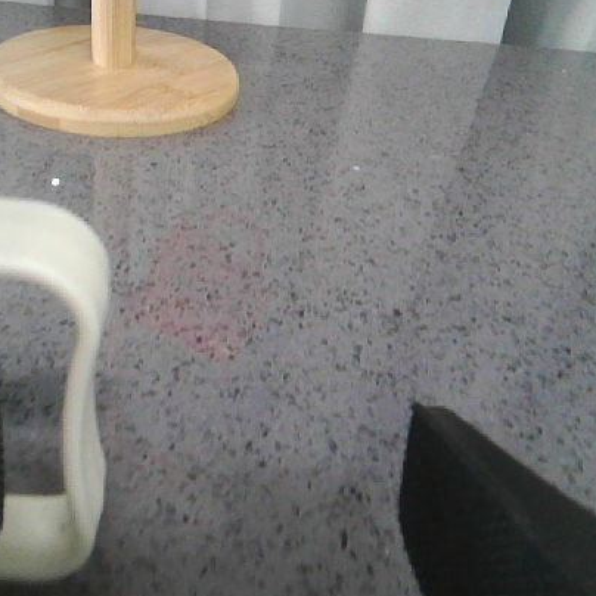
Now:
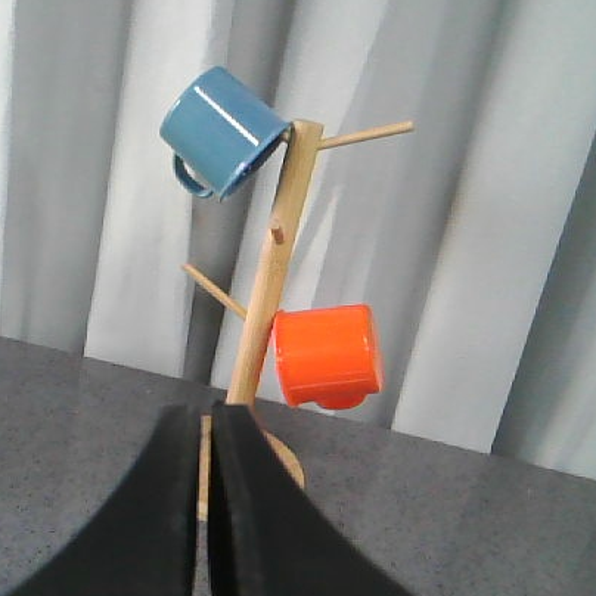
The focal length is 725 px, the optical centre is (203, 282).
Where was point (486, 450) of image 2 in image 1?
[494, 40]
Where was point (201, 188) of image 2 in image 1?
out of view
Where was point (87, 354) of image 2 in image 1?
out of view
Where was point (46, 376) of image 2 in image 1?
out of view
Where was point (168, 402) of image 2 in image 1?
[30, 26]
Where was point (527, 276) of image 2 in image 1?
out of view
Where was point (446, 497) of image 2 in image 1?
[450, 86]
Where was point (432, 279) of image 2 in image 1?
out of view
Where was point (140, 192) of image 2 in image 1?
out of view
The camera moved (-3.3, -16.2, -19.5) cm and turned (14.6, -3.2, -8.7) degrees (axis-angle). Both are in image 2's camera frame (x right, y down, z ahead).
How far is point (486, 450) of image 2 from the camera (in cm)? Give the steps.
Same point in image 1: (494, 40)
Lens distortion: small
Corrected for the turn = (494, 40) rotated by (-14.6, 3.2, 8.7) degrees = (548, 277)
Parallax in y = 277 − 450 = -173 px
Pixels from centre = 277 − 282 = -5 px
Depth = (focal length × move down − pixels from centre × move ahead) / parallax = (725 × (-16.2) − (-5) × (-19.5)) / (-173) = (-11745 − 97.5) / (-173) = -11842.5 / (-173) = 68.5 cm
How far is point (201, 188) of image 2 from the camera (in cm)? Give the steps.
Same point in image 1: out of view, so can't triangulate
Estimated depth ≈ 54.5 cm
